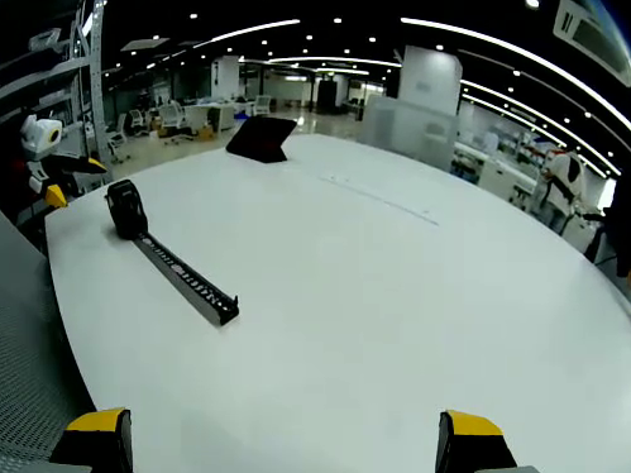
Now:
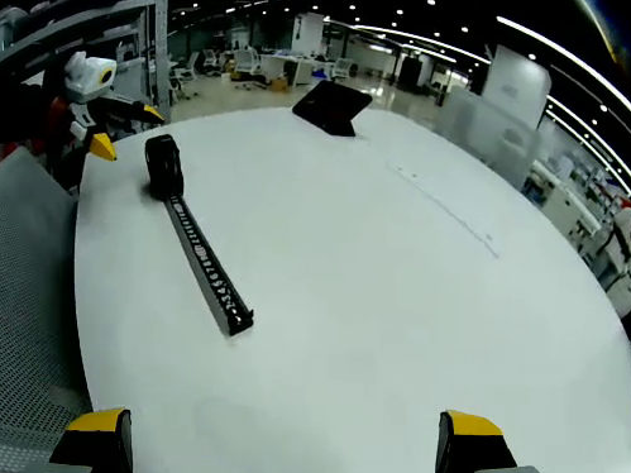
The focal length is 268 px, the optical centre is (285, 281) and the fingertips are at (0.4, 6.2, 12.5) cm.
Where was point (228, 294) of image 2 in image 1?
[210, 293]
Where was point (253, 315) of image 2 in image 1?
[237, 303]
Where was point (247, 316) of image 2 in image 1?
[232, 305]
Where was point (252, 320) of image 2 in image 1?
[237, 308]
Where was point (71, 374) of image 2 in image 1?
[66, 395]
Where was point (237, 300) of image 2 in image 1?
[220, 295]
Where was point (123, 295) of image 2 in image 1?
[110, 314]
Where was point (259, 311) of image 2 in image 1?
[241, 302]
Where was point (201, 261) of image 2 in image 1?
[180, 275]
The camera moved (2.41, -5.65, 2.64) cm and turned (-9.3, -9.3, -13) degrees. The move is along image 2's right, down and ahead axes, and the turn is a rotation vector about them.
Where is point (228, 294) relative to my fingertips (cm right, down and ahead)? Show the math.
Match in image 1: (210, 293)
Lens distortion: small
Without the rotation = (210, 293) rotated by (9.3, 9.3, 13) degrees = (259, 238)
Disparity in y = 238 - 294 = -56 px
Pixels from centre = 238 - 281 = -43 px
Depth = (focal length × move down - pixels from centre × move ahead) / disparity = (268 × (-5.65) - (-43) × 2.64) / (-56) = (-1514.2 - (-113.52)) / (-56) = -1400.68 / (-56) = 25.0 cm
Right of the camera = (x - centre x) × depth / focal length = (228 - 285) × 25.0 / 268 = -5.3 cm
Down from the camera = (y - centre y) × depth / focal length = (294 - 281) × 25.0 / 268 = 1.2 cm
Offset = (right, down, depth) - fingertips = (-5.3, 1.2, 25.0) - (0.4, 6.2, 12.5) = (-5.7, -5.0, 12.5) cm
Between the fingers? no
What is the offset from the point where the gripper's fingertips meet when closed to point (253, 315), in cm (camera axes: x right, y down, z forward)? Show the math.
Match in image 1: (237, 303)
Lens distortion: small
Without the rotation = (237, 303) rotated by (9.3, 9.3, 13) degrees = (282, 253)
Disparity in y = 253 - 315 = -62 px
Pixels from centre = 253 - 281 = -28 px
Depth = (focal length × move down - pixels from centre × move ahead) / disparity = (268 × (-5.65) - (-28) × 2.64) / (-62) = (-1514.2 - (-73.92)) / (-62) = -1440.28 / (-62) = 23.2 cm
Right of the camera = (x - centre x) × depth / focal length = (253 - 285) × 23.2 / 268 = -2.8 cm
Down from the camera = (y - centre y) × depth / focal length = (315 - 281) × 23.2 / 268 = 2.9 cm
Offset = (right, down, depth) - fingertips = (-2.8, 2.9, 23.2) - (0.4, 6.2, 12.5) = (-3.2, -3.3, 10.7) cm
Between the fingers? no
